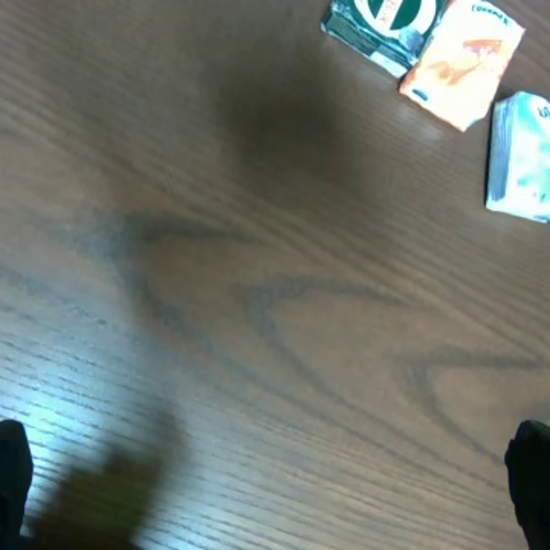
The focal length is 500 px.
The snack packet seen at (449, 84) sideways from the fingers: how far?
0.113 meters to the right, more or less.
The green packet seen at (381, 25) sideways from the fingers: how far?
0.069 meters to the right, more or less.
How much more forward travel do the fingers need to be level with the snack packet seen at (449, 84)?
Roughly 0.252 meters ahead of the tips.
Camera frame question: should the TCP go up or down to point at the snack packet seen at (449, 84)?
Looks like up.
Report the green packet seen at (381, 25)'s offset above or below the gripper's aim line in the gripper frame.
You'd move 0.077 meters up.
